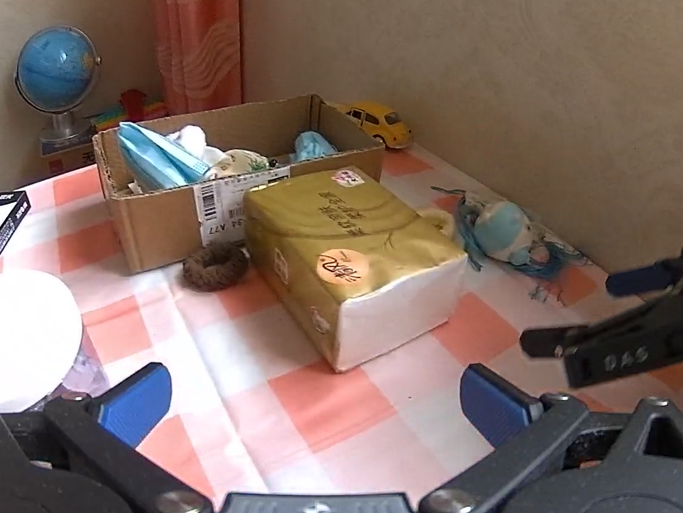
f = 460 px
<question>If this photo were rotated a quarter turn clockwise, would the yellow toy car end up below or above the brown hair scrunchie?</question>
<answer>below</answer>
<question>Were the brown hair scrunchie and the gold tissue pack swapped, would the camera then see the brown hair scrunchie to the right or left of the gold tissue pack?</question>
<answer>right</answer>
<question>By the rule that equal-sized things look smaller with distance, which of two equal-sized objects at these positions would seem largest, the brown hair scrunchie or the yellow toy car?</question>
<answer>the brown hair scrunchie</answer>
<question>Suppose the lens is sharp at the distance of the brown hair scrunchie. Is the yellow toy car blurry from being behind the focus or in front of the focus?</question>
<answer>behind the focus</answer>
